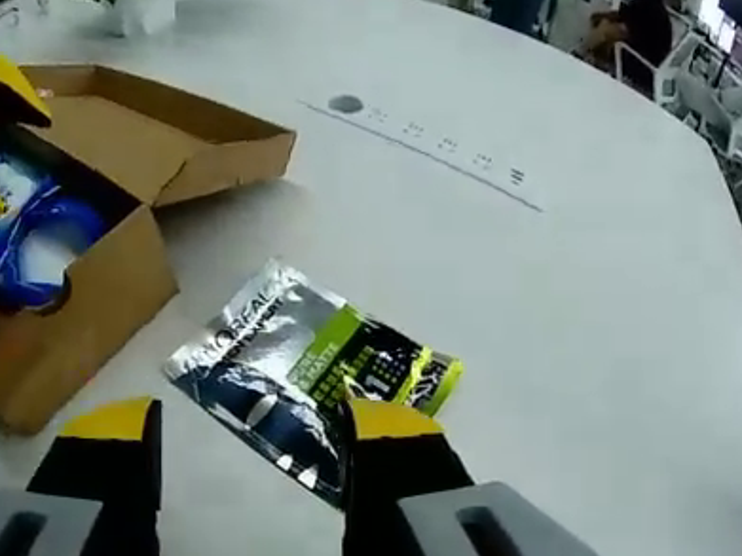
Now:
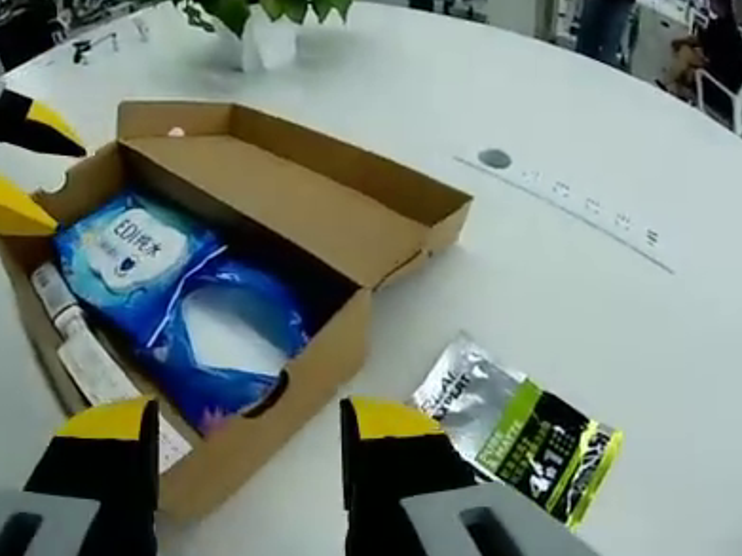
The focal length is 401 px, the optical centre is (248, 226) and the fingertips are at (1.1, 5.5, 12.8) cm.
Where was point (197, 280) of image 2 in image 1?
[33, 215]
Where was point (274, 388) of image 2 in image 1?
[62, 292]
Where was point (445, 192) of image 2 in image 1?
[253, 124]
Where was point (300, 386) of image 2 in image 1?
[91, 292]
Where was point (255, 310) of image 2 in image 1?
[75, 236]
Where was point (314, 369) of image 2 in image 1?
[102, 276]
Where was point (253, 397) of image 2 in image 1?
[48, 300]
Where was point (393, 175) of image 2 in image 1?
[200, 109]
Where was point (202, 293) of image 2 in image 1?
[39, 227]
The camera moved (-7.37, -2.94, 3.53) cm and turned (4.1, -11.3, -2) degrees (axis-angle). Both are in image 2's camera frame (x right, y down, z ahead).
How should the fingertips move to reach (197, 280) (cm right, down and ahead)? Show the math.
Same point in image 1: (33, 215)
Lens distortion: too large to triangulate
Estimated depth ≈ 27.2 cm
Right of the camera = (x − centre x) × depth / focal length = (197 − 248) × 27.2 / 401 = -3.5 cm
Down from the camera = (y − centre y) × depth / focal length = (280 − 226) × 27.2 / 401 = 3.7 cm
Offset = (right, down, depth) − fingertips = (-3.5, 3.7, 27.2) − (1.1, 5.5, 12.8) = (-4.6, -1.8, 14.4) cm
Between the fingers? no
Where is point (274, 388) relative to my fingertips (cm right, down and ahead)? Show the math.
Same point in image 1: (62, 292)
Lens distortion: too large to triangulate
Estimated depth ≈ 17.4 cm
Right of the camera ≈ 1.2 cm
Down from the camera ≈ 7.5 cm
Offset = (right, down, depth) − fingertips = (1.2, 7.5, 17.4) − (1.1, 5.5, 12.8) = (0.1, 2.0, 4.6) cm
Between the fingers? no
